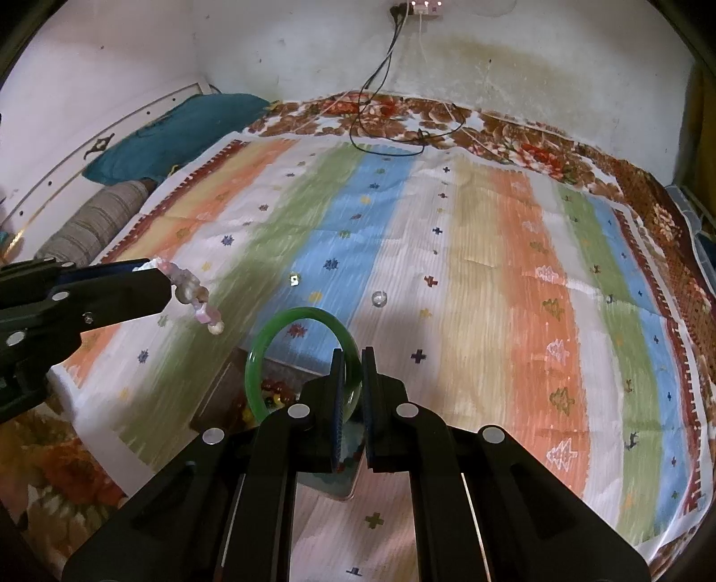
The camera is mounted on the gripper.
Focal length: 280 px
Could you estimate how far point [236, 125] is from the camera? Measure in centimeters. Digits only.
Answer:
77.4
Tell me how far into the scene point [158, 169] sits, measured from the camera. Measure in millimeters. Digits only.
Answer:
574
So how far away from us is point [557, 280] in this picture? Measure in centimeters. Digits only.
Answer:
35.1
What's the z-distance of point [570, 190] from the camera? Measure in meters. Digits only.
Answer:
0.536
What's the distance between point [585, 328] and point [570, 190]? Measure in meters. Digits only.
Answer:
0.470
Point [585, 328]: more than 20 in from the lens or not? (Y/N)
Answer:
N
